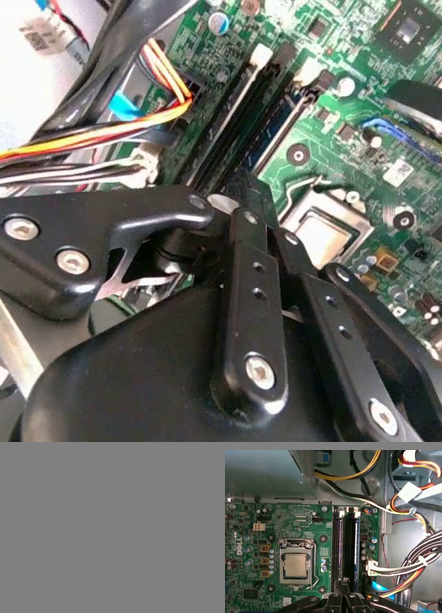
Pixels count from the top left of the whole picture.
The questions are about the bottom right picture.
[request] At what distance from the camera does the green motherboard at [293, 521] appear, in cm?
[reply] Somewhere near 19.4 centimetres.
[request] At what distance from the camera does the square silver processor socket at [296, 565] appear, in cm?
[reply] Somewhere near 19.0 centimetres.
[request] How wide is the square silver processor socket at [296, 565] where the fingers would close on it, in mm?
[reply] 32 millimetres
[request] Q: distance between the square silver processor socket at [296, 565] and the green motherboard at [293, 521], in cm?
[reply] I get 6.3 centimetres.
